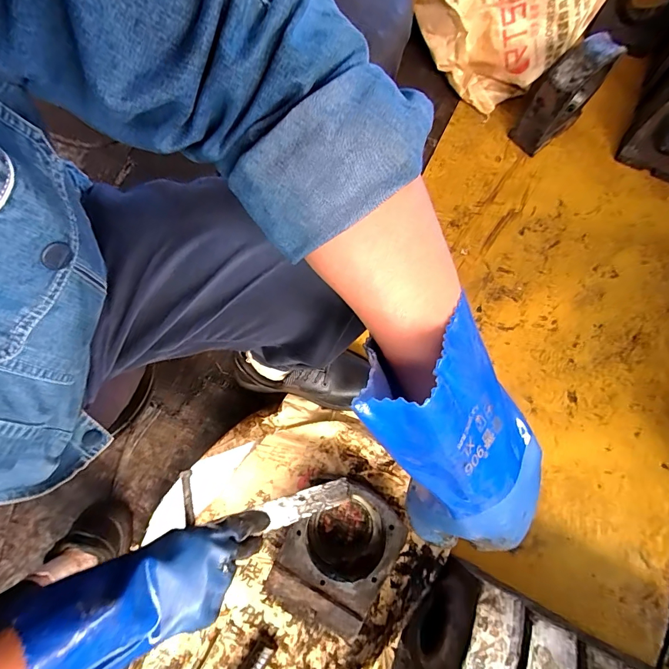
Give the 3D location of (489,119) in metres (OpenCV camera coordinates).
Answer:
(0.327, -0.454, 0.804)

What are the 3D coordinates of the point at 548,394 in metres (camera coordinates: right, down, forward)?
(0.380, 0.107, 0.675)

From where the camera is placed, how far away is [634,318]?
69.4cm

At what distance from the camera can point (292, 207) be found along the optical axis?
196mm

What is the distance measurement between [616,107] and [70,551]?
1.240 m

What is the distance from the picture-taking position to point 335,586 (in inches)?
21.05

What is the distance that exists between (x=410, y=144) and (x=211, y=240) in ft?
0.515

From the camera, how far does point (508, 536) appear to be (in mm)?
244

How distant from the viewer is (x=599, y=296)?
710 millimetres

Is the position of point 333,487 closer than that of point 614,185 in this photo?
Yes

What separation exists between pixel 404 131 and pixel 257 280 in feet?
0.451

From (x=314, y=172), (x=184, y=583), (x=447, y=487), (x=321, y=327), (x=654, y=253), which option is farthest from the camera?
(x=654, y=253)

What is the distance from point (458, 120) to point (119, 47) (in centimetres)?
82.2

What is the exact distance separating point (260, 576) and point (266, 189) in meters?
0.609

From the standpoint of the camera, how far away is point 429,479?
21.2cm

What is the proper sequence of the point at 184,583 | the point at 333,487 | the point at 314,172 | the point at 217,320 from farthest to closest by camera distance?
the point at 333,487 → the point at 184,583 → the point at 217,320 → the point at 314,172

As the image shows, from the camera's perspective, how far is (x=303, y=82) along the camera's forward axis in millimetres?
171

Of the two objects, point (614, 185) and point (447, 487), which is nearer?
point (447, 487)

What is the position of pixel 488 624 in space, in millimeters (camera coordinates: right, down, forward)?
(179, 337, 442)

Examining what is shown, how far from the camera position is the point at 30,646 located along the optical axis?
288 millimetres

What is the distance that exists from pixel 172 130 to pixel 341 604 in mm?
592

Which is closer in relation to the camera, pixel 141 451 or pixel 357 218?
pixel 357 218

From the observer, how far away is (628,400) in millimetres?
665
